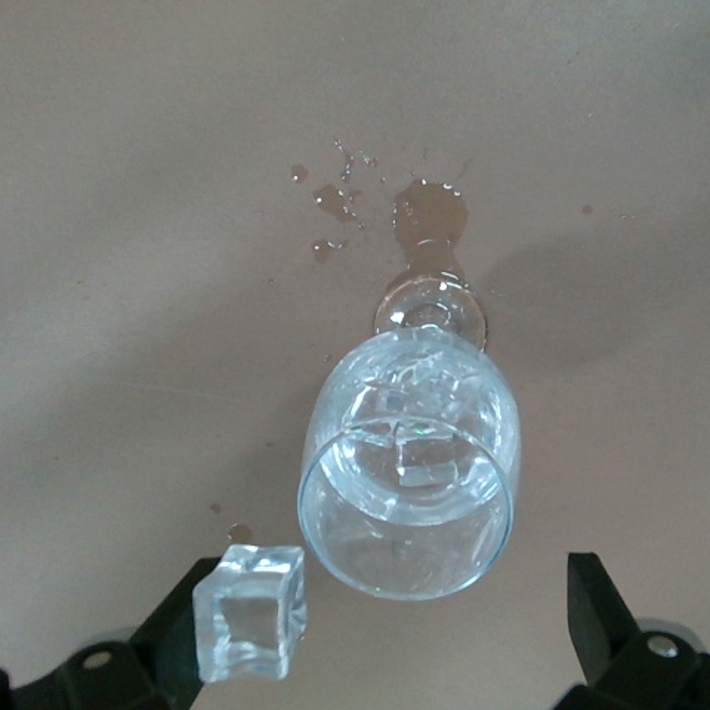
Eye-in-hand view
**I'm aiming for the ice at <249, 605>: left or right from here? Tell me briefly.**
Relative to the end effector, the ice at <249, 605> falls on the left.

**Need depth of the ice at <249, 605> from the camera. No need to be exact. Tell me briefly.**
In this image, the depth of the ice at <249, 605> is roughly 5 in.

